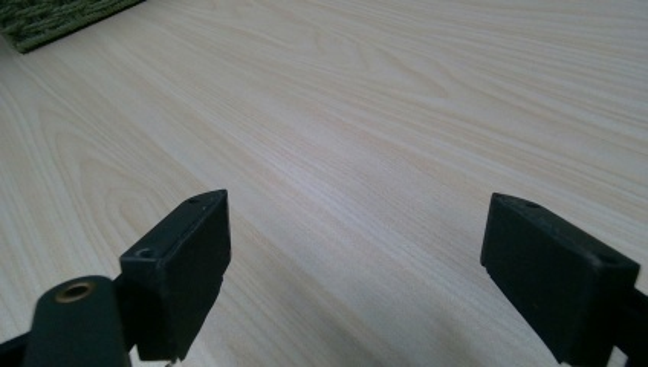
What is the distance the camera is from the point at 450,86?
0.657ft

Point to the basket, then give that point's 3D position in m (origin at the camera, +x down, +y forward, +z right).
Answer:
[48, 20], at (-0.147, 0.299, -0.249)

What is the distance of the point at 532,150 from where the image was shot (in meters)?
0.16

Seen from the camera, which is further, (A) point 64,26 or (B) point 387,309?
(A) point 64,26

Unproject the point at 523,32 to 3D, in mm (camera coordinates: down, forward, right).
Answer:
(-102, 225, 136)

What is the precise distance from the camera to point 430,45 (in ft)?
0.75

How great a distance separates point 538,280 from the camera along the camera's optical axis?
7.6 cm

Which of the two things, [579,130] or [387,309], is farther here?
[579,130]

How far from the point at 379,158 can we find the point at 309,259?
65 mm

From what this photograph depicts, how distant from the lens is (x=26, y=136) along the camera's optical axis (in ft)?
0.74

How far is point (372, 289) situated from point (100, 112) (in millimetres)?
222

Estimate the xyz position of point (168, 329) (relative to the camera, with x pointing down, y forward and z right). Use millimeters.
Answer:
(29, 64, -30)

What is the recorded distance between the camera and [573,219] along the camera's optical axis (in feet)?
0.45

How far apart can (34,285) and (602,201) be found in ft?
0.84

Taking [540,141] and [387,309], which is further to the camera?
[540,141]

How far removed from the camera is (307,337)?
0.12 metres

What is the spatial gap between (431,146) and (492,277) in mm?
93

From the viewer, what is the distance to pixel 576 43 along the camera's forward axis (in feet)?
0.69
